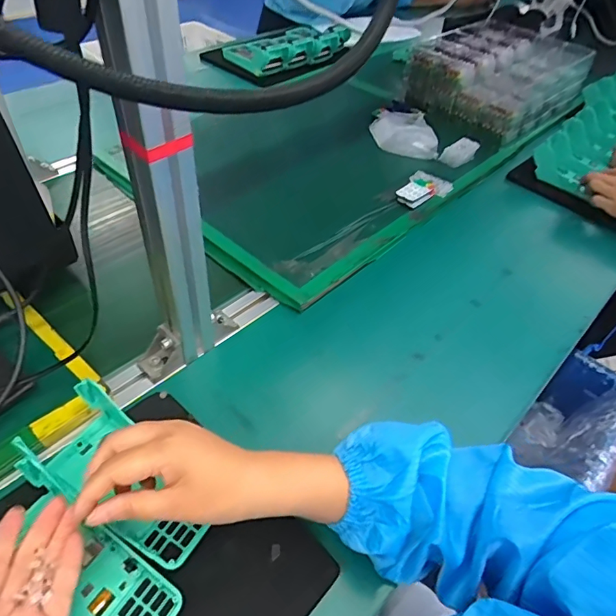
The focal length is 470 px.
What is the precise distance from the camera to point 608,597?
0.257 m

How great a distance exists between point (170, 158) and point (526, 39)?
1.030 meters

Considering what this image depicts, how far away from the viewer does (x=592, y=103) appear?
3.481ft

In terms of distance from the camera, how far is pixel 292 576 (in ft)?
1.271

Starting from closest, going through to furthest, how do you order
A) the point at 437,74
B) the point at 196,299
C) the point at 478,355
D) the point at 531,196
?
the point at 196,299 < the point at 478,355 < the point at 531,196 < the point at 437,74

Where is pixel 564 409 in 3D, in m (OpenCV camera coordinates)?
(0.452, 0.179, 0.830)

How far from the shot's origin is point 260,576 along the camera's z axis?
1.254ft

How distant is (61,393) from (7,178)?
0.212m

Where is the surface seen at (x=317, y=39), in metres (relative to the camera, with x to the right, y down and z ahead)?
(0.022, -0.626, 1.098)

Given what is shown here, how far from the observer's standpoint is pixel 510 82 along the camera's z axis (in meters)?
0.938

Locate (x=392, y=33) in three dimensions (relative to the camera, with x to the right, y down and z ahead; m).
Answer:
(0.259, -0.841, 1.440)

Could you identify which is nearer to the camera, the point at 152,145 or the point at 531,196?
the point at 152,145

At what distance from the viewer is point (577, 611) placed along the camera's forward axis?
261 millimetres

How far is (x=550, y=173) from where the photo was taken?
32.63 inches

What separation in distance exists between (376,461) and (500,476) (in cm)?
10.1

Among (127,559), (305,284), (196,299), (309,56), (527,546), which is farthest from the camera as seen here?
(309,56)

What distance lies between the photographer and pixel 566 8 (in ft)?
4.544

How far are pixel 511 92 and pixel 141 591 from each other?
1.007 metres

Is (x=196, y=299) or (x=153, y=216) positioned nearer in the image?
(x=153, y=216)

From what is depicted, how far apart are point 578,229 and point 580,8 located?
3.218 feet

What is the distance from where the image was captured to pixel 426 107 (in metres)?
0.966

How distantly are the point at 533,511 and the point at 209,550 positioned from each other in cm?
25.0

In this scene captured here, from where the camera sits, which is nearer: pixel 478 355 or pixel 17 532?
pixel 17 532
